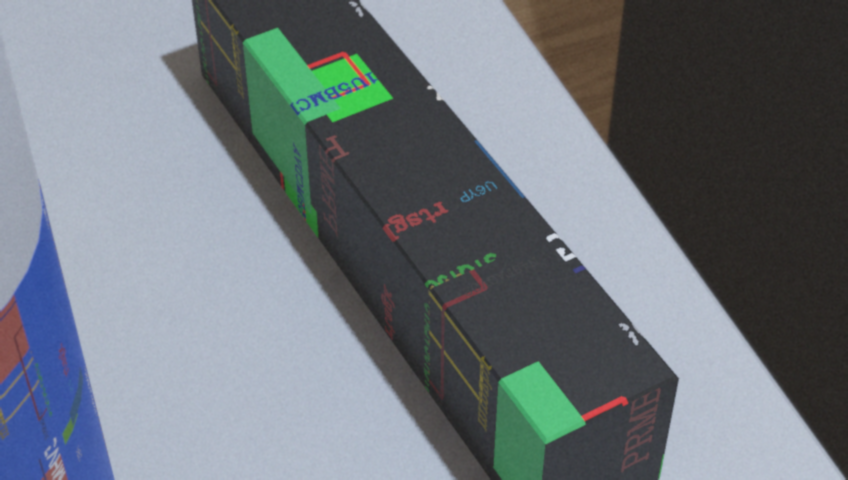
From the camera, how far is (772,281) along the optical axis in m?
1.215

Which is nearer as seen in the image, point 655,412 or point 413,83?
point 655,412

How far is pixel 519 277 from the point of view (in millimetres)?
402

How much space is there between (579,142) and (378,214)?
10.1 cm

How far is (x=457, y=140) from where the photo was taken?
17.08 inches

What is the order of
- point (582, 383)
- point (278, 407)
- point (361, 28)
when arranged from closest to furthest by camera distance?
1. point (582, 383)
2. point (278, 407)
3. point (361, 28)

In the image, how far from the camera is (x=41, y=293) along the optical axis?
0.272 metres

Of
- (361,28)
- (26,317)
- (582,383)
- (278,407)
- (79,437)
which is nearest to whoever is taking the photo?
(26,317)

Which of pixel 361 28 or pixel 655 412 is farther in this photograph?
pixel 361 28

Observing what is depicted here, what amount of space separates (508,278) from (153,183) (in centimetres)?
13.2

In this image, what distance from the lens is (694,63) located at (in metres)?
1.226

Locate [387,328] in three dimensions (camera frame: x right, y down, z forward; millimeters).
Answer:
(-10, 24, 442)

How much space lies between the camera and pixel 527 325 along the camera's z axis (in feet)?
1.287

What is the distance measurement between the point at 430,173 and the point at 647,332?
0.248 feet

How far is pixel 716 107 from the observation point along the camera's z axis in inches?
47.81

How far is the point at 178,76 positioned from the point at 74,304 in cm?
9.4

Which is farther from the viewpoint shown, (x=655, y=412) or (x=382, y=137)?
(x=382, y=137)

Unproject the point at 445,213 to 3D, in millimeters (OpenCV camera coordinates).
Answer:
(5, -7, 416)

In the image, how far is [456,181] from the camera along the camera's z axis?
424 millimetres

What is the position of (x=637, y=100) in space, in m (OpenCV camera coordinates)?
(0.174, -0.114, 1.341)

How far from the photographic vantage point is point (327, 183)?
0.441m

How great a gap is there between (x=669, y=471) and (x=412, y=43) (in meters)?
0.175
